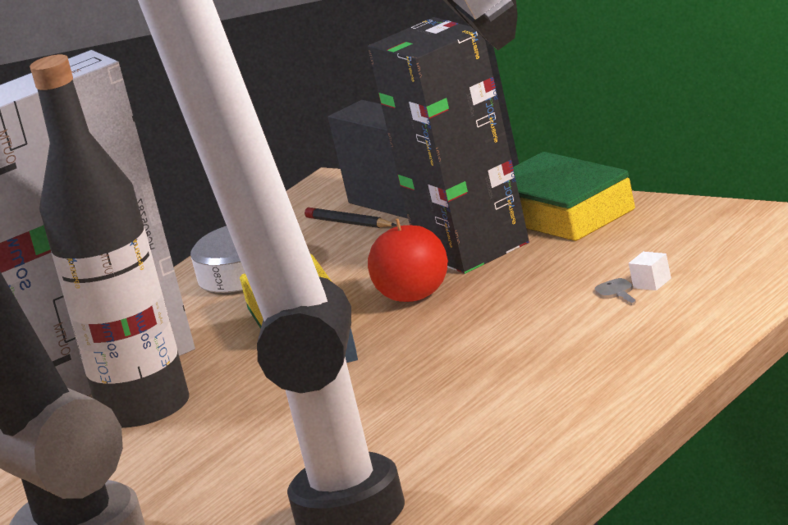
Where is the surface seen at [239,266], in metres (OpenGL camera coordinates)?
(-0.133, -0.003, -2.726)

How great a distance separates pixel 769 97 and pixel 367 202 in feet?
1.397

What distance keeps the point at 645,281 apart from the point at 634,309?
3.7 centimetres

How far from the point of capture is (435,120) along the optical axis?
8.599 ft

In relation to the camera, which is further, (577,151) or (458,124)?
(577,151)

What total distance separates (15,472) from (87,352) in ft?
0.765

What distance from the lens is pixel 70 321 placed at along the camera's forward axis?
2585 millimetres

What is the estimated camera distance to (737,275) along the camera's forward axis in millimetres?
2549

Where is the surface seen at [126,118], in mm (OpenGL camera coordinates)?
(-216, 117, -2567)

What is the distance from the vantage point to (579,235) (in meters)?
2.683

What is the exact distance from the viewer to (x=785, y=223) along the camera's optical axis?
103.25 inches

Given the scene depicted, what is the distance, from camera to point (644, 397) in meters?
2.382

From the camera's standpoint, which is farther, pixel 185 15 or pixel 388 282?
pixel 388 282

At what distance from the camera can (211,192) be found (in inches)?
198.09

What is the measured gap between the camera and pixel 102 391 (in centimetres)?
253.1

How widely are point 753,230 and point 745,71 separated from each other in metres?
0.425

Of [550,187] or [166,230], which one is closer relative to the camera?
[550,187]

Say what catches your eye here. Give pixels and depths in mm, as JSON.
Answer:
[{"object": "sponge", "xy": [571, 194], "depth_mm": 2683}, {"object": "key", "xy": [616, 289], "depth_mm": 2566}]
